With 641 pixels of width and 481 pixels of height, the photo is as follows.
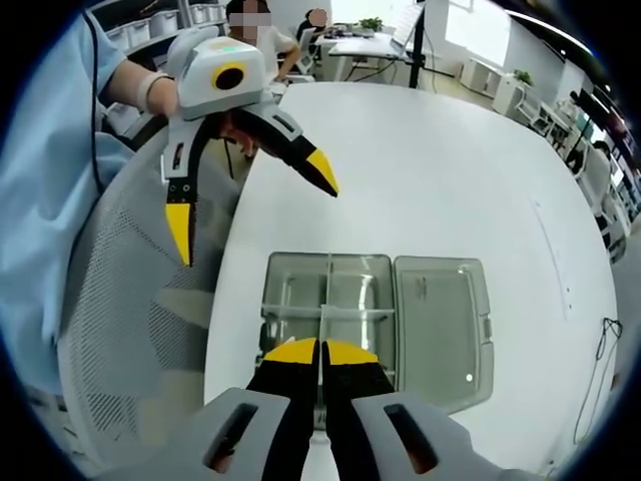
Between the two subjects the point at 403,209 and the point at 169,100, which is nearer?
the point at 169,100

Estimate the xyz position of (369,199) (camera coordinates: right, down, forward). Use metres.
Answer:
(0.066, -0.063, 0.281)

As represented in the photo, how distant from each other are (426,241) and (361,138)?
0.746 ft

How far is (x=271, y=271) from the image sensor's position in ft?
0.63

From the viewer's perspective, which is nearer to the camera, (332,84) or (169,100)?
(169,100)

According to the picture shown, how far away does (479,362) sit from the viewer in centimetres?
14.8

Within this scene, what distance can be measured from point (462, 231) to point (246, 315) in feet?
0.97

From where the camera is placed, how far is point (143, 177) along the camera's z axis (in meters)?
0.18

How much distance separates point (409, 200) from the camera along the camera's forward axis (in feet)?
0.91

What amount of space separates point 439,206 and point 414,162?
9.8cm

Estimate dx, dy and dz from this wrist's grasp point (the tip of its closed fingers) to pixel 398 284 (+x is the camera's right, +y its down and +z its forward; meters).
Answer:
(0.067, -0.026, 0.060)

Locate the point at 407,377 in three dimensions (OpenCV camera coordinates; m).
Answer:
(0.077, 0.117, 0.152)

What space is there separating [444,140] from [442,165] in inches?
3.93

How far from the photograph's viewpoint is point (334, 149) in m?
0.34

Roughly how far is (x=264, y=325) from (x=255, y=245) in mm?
116

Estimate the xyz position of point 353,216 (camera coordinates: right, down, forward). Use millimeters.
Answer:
(41, -37, 269)

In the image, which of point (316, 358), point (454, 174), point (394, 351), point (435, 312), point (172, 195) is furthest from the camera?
point (454, 174)

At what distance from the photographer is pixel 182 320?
0.22m

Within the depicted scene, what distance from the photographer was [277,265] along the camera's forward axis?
197 millimetres

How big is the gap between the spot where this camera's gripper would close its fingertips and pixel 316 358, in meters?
0.04

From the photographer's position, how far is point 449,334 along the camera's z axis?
0.17m

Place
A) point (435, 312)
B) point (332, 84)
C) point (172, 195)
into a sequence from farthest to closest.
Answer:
point (332, 84)
point (435, 312)
point (172, 195)

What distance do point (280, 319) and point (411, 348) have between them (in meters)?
0.13

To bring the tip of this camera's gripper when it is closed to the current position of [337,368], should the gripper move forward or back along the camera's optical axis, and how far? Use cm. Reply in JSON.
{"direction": "back", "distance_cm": 4.8}

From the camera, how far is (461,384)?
141mm

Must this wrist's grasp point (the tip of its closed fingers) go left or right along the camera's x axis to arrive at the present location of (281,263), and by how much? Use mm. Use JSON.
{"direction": "left", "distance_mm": 41}

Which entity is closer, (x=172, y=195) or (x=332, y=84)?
(x=172, y=195)
